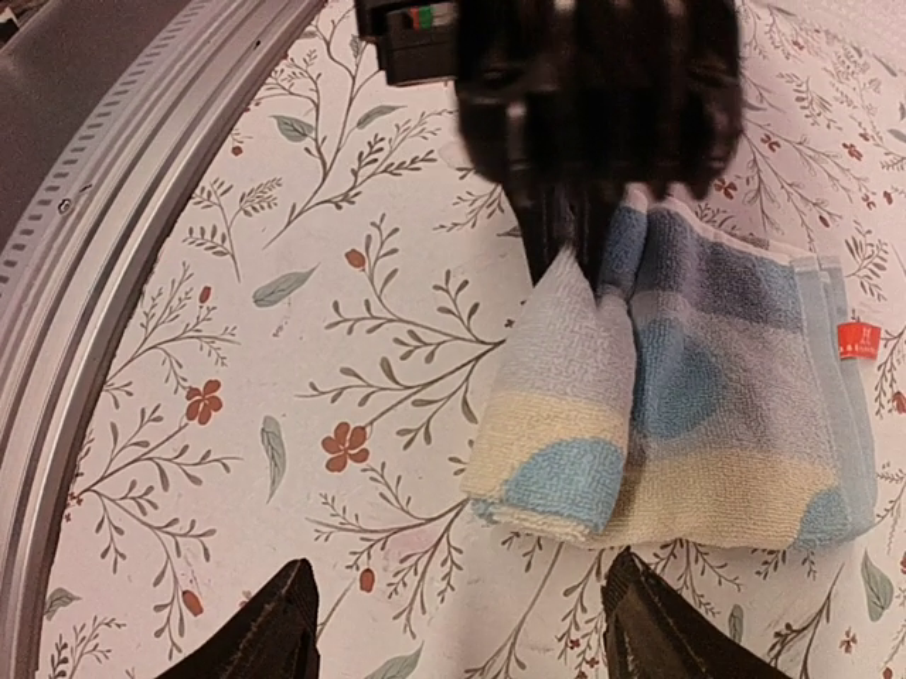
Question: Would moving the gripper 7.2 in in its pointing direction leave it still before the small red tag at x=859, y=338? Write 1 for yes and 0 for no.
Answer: 0

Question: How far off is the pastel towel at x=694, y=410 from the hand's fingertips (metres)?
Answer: 0.102 m.

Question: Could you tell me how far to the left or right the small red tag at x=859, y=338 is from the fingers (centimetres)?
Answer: Right by 18.1 cm.

